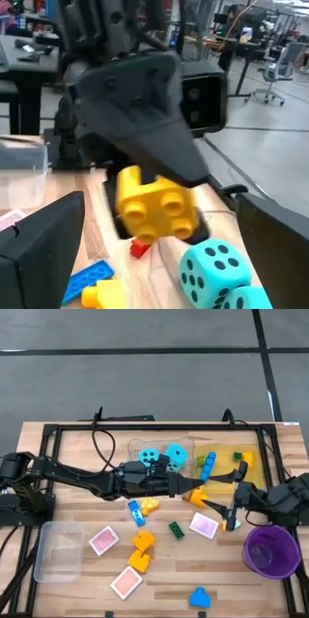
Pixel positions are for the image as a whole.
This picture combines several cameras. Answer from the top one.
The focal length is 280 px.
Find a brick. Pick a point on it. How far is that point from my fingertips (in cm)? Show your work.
Where the fingertips would meet: at (163, 203), depth ≈ 10.9 cm
Brick: at (153, 202), depth ≈ 11.9 cm
Forward = object depth − fingertip depth = 11.9 − 10.9 = 1.0 cm
Right of the fingertips ≈ -0.3 cm
Down from the fingertips ≈ 0.1 cm
Total distance = √(forward² + right² + down²) = √(1.0² + (-0.3)² + 0.1²) = 1.0 cm
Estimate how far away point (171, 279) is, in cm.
47.6
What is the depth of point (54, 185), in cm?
64.3
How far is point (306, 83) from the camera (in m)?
6.284
